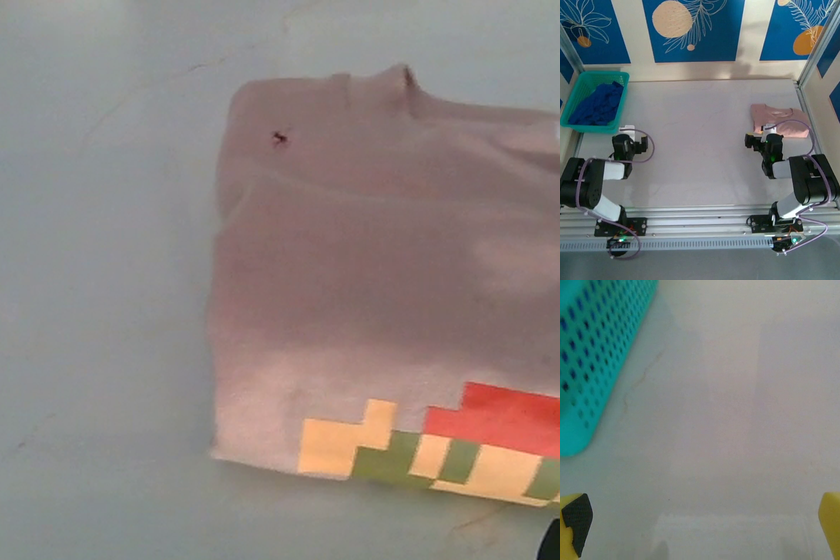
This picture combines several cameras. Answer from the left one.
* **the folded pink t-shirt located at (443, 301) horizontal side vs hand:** Right.
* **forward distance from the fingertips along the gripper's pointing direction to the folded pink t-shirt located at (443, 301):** 0.061 m.
